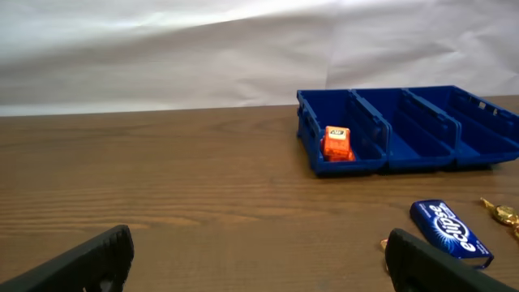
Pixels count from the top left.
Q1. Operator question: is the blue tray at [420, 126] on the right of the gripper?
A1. yes

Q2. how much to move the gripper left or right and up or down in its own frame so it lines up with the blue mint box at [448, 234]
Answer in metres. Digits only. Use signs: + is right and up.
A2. (0.194, -0.129)

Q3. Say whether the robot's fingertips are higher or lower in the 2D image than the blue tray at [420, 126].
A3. lower

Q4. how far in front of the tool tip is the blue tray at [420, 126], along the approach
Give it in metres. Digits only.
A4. 0.342

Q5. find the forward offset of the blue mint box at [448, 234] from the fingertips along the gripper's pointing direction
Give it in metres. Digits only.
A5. 0.145

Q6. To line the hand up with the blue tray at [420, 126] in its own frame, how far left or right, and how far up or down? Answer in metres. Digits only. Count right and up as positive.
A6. (0.250, -0.088)

